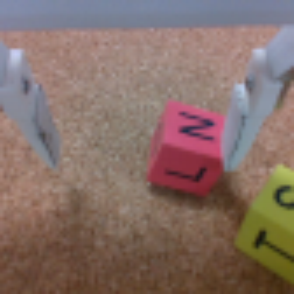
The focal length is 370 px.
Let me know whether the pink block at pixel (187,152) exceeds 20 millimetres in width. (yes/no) yes
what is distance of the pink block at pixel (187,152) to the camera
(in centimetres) roughly 18.2 centimetres
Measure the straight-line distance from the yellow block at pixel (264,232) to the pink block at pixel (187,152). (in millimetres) roughly 51 millimetres
